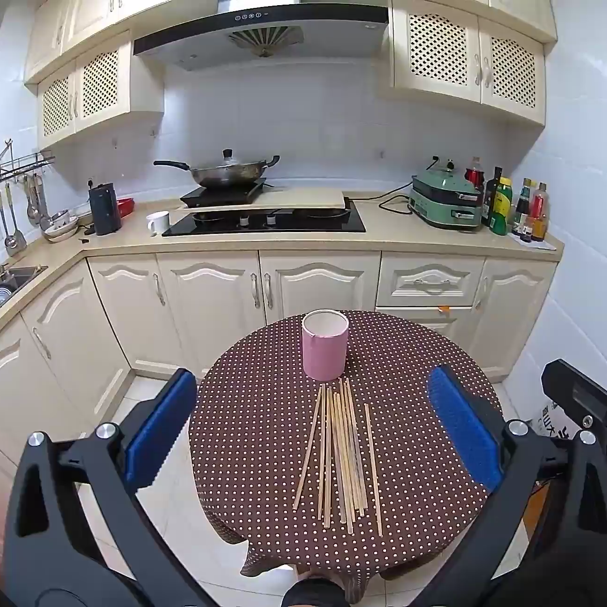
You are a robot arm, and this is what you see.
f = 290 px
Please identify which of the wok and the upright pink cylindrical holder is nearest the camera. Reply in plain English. Should be the upright pink cylindrical holder.
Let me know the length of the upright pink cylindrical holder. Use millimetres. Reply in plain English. Roughly 132 millimeters at its longest.
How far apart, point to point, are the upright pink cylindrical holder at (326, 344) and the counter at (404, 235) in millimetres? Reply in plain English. About 607 millimeters apart.
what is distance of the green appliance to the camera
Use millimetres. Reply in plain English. 938 millimeters or so.
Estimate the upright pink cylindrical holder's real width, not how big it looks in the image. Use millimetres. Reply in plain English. Around 77 millimeters, I'd say.
